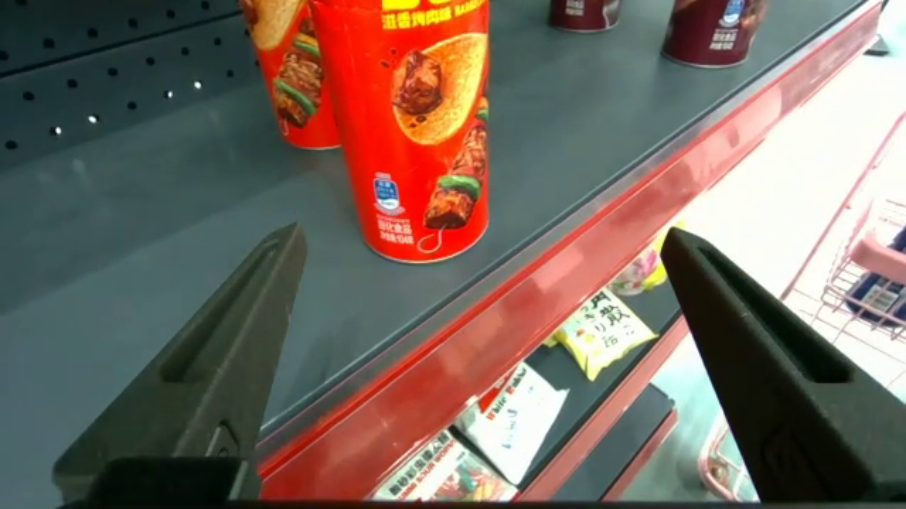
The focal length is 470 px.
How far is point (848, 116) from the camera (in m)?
2.071
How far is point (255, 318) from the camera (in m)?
0.098
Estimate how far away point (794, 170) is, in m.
1.805
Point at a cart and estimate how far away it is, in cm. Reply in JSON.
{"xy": [847, 303], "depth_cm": 59.8}
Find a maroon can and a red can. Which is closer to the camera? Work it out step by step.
Maroon can: at (712, 27), depth ≈ 35.3 cm
Red can: at (406, 51), depth ≈ 15.6 cm
Comparison: 15.6 < 35.3
Answer: red can
